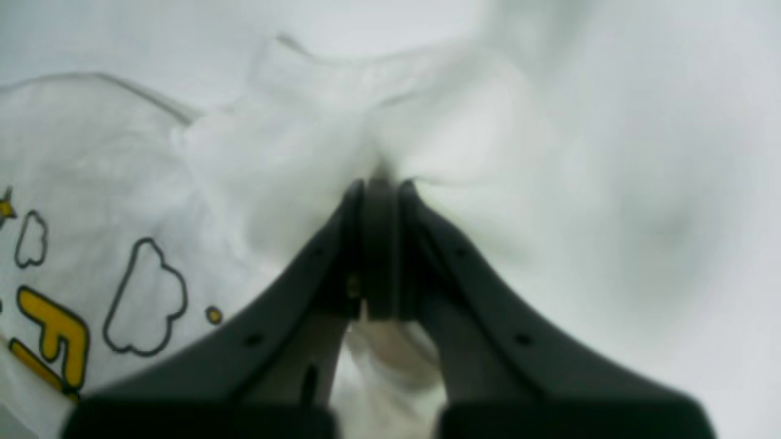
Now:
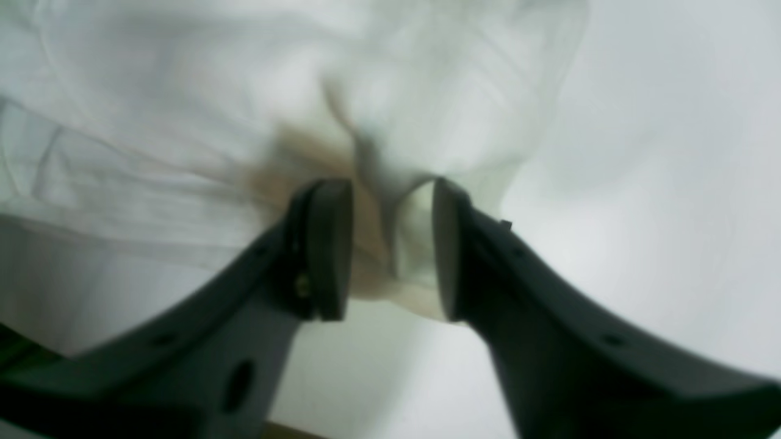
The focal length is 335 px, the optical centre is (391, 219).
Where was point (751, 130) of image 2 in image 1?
out of view
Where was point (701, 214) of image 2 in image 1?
out of view
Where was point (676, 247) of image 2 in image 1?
out of view
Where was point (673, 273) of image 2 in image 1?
out of view
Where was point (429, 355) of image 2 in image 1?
out of view
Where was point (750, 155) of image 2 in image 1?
out of view
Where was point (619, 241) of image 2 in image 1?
out of view
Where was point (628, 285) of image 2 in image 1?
out of view
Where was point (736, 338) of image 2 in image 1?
out of view
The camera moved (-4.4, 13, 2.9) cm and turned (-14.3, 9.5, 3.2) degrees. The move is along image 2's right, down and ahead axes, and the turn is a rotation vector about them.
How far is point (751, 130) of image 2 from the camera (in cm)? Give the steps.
Same point in image 1: out of view, so can't triangulate
Depth by eye ≈ 17.7 cm
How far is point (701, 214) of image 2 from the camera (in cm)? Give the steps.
Same point in image 1: out of view, so can't triangulate
Depth by eye ≈ 18.5 cm
